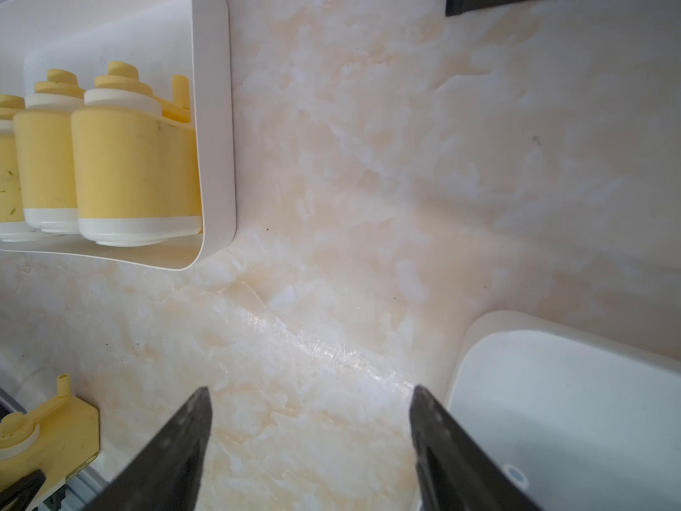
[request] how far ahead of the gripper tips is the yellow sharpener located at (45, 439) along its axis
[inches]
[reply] Approx. 3.8 in.
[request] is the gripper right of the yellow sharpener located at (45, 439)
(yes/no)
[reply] yes
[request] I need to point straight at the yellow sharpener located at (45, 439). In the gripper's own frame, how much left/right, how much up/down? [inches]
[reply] Left by 9.6 in; down by 7.0 in.
